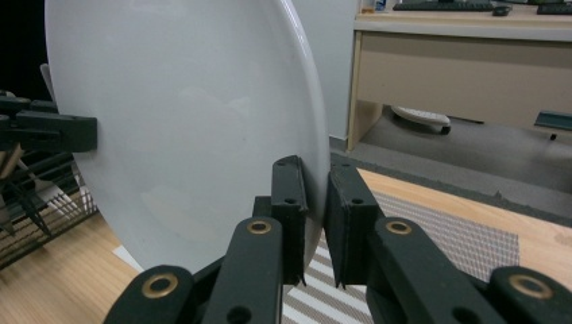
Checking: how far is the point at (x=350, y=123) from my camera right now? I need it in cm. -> 164.4 cm
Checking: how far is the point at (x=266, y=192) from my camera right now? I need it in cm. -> 12.5 cm
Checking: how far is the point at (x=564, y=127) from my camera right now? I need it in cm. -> 114.8 cm
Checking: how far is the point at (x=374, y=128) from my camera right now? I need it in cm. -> 195.3 cm
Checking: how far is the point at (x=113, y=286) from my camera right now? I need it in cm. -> 34.0 cm
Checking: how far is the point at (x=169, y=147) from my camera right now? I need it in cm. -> 17.2 cm
